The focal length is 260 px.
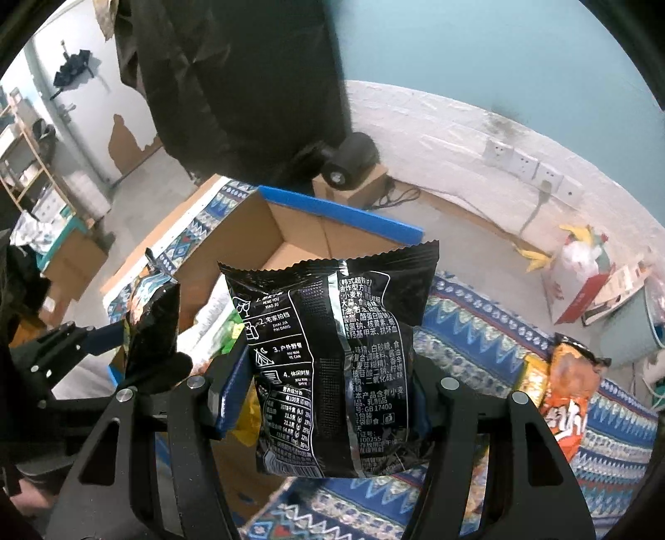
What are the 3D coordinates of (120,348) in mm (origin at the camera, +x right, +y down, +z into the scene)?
(-229, 90, 215)

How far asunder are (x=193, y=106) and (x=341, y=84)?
20.37 inches

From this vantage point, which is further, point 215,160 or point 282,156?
point 282,156

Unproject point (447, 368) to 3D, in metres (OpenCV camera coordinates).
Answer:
(0.141, 0.111, 0.247)

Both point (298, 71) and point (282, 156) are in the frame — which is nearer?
point (298, 71)

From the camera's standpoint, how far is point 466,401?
61mm

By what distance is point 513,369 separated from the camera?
0.752 feet

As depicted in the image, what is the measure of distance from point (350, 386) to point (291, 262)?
0.308m

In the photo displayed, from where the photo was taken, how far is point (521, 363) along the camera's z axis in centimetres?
22.8

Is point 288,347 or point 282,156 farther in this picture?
point 282,156

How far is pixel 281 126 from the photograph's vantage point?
2.197ft

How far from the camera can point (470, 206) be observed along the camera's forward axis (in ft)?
2.575

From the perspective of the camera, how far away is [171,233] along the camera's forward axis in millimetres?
480

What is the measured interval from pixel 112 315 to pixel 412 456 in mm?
539

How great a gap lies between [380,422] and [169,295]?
0.119 metres

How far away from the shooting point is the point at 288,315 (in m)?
0.093

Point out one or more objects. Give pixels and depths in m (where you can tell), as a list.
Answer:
- dark coat (232, 82): 0.479 m
- patterned blue cloth (469, 331): 0.261 m
- orange snack bag (568, 399)
- carton (365, 190): 0.866 m

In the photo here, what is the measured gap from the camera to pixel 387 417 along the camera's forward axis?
0.077 metres
